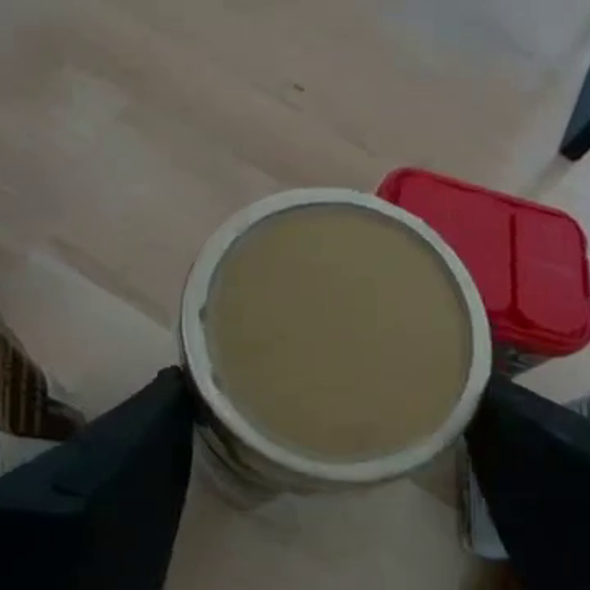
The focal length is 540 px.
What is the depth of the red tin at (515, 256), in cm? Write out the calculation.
True size ≈ 6.0 cm
Opposite edges: (454, 178), (586, 346)
Apparent size = √((586 - 454)² + (346 - 178)²) = 214 px
Distance from the camera = focal length · true size / apparent size = 540 · 6.0 / 214 = 15.1 cm
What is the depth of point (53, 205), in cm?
22.2
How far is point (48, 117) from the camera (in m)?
0.239
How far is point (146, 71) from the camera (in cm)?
26.1
